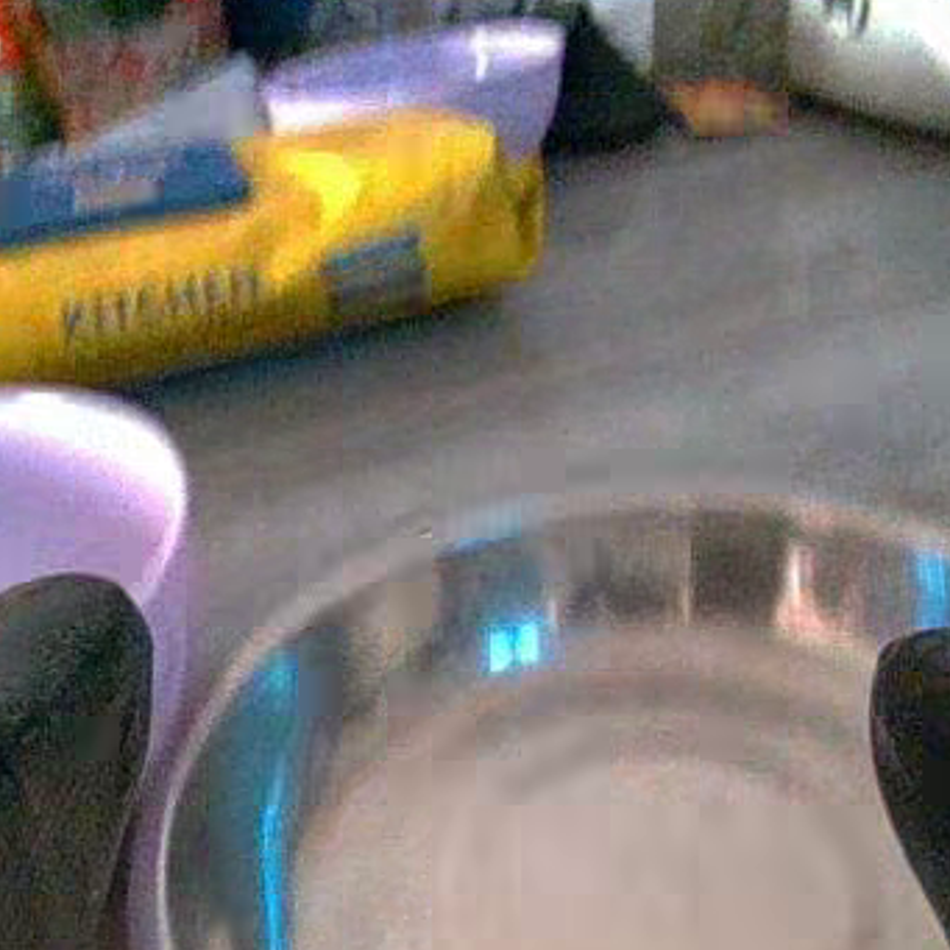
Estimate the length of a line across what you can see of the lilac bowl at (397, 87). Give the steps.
Physical size ≈ 12.8 cm
Edges: (266, 87), (558, 87)
Apparent size = 558 - 266 = 292 px
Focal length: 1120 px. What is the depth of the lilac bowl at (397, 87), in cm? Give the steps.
Depth = focal length * physical size / apparent size = 1120 * 12.8 / 292 = 49.1 cm
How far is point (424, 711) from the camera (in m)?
0.202
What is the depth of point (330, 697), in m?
0.197
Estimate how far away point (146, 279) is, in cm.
33.7
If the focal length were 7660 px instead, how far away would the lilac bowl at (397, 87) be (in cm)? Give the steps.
Depth = focal length * physical size / apparent size = 7660 * 12.8 / 292 = 335.8 cm
